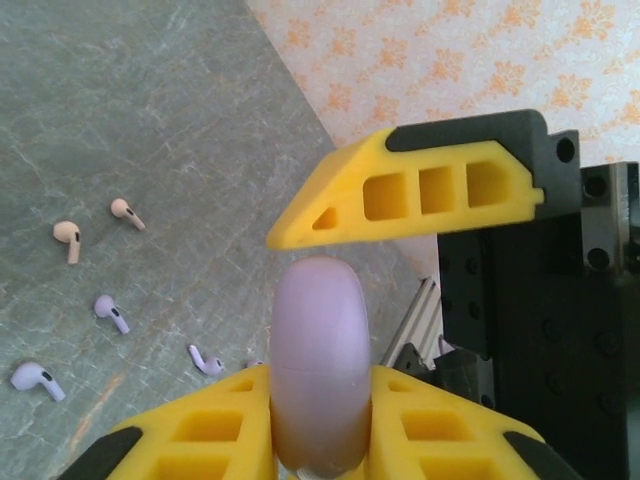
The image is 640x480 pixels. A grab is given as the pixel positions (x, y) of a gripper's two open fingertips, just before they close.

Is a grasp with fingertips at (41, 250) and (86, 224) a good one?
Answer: Yes

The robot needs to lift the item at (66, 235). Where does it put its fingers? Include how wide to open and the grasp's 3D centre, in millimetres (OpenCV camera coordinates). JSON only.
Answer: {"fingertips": [[39, 255], [92, 228]], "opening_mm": 45, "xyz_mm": [-187, 0, 294]}

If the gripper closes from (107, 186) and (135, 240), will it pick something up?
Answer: No

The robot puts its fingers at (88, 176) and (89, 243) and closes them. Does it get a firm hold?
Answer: No

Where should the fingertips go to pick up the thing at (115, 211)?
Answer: [[112, 229], [137, 208]]

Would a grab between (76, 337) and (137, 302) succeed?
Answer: Yes

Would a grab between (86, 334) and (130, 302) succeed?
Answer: Yes

